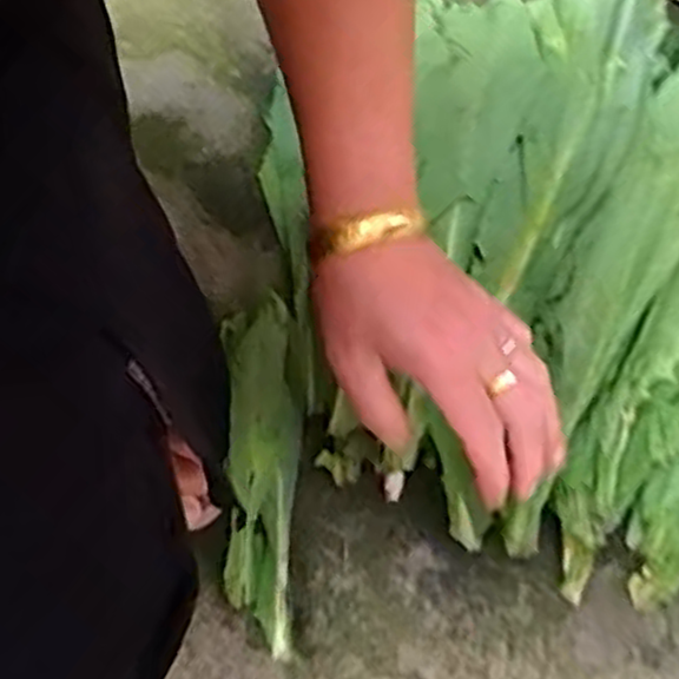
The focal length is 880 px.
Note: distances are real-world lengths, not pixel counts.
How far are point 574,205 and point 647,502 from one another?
0.639ft

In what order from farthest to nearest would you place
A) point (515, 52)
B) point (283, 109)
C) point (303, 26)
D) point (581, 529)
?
point (283, 109) > point (515, 52) > point (581, 529) > point (303, 26)

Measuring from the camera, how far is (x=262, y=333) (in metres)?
0.601

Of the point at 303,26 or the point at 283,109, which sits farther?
the point at 283,109

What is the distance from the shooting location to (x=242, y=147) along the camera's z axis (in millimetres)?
691

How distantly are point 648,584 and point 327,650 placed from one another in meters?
0.197

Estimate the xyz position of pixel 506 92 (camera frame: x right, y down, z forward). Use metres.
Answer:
(0.117, -0.174, 0.610)

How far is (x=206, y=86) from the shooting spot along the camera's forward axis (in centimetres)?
71.0

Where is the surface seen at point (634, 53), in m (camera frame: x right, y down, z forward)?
(0.225, -0.219, 0.664)

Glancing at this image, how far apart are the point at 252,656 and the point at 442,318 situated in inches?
10.08

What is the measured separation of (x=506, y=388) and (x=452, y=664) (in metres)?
0.200

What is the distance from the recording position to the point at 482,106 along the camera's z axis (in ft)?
1.994

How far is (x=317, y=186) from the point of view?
1.422 ft

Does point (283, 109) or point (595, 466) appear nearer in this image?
point (595, 466)

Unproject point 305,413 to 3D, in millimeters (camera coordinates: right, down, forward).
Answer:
(-23, 47, 593)

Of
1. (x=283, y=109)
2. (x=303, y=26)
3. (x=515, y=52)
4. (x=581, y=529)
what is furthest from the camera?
(x=283, y=109)

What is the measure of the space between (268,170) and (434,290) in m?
0.282

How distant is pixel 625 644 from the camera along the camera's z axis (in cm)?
55.8

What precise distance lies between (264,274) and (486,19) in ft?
0.825

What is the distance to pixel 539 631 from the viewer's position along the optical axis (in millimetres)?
556

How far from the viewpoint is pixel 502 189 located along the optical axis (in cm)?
58.1

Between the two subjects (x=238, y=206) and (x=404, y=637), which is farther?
(x=238, y=206)

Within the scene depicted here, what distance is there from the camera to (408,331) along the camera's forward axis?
42.8 centimetres
